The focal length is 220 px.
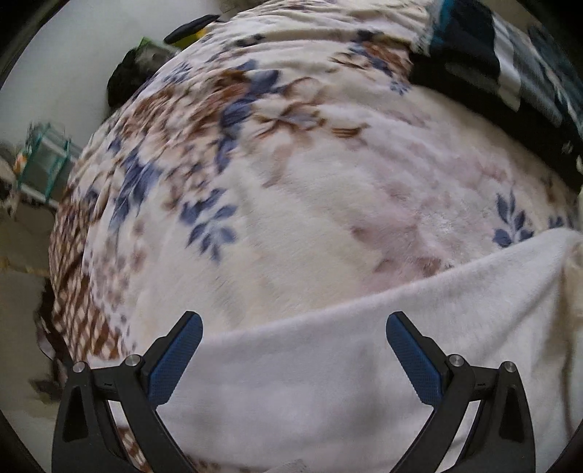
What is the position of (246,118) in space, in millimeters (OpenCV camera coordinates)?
(-54, -138, 200)

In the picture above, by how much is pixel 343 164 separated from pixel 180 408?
9.83 inches

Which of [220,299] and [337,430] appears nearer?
[337,430]

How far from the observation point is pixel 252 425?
12.0cm

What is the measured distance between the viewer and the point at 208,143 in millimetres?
203

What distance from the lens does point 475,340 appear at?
10.1cm

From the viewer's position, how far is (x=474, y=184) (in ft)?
0.474

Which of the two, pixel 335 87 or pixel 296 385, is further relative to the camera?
pixel 335 87

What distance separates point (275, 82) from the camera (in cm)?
20.8

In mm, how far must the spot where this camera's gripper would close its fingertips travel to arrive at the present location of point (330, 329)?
28

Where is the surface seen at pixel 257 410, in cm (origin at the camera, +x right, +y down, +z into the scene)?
(-2.9, 11.6, 12.4)

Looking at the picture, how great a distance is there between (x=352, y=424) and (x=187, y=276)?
0.175 m

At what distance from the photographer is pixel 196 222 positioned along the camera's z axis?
0.182m

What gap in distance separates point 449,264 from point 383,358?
0.083 meters

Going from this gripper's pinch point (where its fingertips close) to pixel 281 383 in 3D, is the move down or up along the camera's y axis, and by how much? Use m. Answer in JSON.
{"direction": "down", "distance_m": 0.057}

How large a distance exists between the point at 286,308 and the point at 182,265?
10.1 centimetres

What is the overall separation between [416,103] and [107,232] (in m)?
0.405

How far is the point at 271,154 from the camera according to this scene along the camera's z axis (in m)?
0.181

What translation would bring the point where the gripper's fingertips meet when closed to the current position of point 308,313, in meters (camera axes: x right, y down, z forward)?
(0.007, 0.009, 0.014)

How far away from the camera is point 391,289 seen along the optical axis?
0.451ft

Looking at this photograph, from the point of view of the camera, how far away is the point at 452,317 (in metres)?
0.117

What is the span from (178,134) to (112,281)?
199mm

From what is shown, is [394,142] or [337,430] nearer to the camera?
[337,430]

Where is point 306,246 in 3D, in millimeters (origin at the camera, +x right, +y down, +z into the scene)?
(6, -2, 159)

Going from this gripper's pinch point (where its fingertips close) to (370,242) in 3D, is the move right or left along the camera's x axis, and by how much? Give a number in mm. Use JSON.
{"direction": "right", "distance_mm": 52}
